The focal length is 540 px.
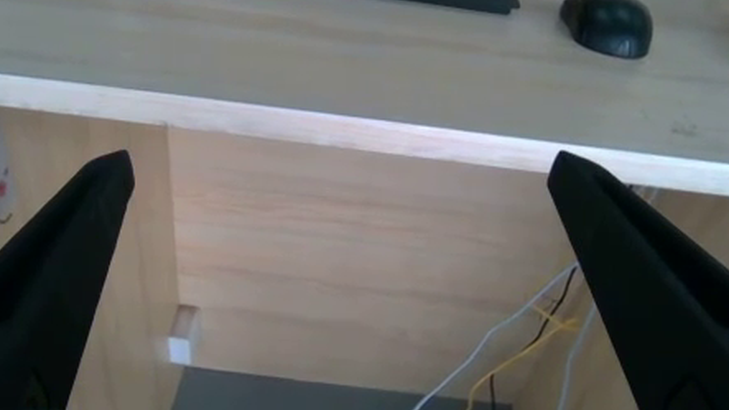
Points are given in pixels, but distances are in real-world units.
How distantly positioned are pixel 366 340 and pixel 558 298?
13.95 inches

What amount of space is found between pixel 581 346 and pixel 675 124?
711 mm

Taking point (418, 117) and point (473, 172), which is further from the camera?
point (473, 172)

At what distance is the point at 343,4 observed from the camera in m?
0.374

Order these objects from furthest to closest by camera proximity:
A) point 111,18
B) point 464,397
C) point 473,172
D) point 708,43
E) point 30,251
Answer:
point 464,397
point 473,172
point 708,43
point 111,18
point 30,251

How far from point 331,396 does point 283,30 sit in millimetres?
913

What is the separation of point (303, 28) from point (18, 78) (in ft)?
0.544

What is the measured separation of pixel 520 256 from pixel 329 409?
1.601 feet

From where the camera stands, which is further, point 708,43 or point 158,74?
point 708,43

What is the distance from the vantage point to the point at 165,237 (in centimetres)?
82.1

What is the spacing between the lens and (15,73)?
0.812 feet

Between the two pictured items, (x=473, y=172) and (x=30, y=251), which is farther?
(x=473, y=172)

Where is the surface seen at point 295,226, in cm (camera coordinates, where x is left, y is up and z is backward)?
(11.5, -3.5, -86.3)

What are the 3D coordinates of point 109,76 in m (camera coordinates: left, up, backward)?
(0.130, 0.065, -0.255)

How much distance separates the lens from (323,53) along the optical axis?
30.5cm

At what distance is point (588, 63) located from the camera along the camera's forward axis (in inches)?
13.87

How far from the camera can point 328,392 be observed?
109.2cm

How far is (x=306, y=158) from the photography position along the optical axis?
78.2cm

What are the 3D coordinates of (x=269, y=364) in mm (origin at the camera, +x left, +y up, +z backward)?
(200, -330, -1090)

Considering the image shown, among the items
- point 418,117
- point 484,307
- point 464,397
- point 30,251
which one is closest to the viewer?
point 30,251

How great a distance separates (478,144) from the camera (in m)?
0.258

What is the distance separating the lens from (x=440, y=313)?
995 mm

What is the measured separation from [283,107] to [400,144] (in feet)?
0.193
